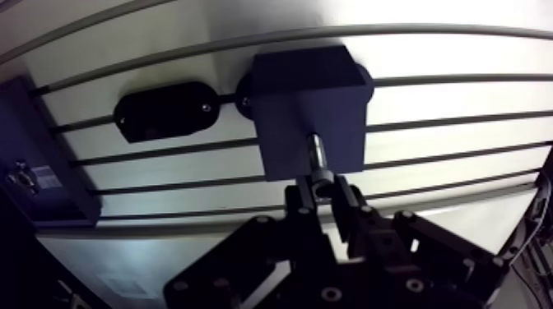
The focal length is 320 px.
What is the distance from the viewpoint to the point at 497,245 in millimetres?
422

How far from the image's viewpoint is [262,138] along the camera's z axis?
21.1 cm

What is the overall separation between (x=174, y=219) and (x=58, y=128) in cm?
18.4

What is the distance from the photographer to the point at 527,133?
0.938 ft

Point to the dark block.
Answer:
(300,99)

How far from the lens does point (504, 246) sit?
430mm

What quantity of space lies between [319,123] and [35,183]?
36.6cm

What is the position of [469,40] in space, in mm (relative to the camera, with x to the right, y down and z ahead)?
(183, -105, 224)

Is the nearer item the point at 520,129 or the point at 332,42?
the point at 332,42

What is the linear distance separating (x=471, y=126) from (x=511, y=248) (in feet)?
1.08

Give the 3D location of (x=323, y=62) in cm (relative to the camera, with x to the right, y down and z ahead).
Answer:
(4.3, -6.9, 21.7)

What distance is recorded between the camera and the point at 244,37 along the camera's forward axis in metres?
0.24

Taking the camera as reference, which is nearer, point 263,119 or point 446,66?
point 263,119

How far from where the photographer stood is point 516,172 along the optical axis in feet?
1.07

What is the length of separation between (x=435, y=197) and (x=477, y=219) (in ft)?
0.33

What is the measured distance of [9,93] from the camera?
0.759ft

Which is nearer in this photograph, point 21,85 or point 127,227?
point 21,85

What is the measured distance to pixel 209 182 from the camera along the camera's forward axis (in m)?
0.35
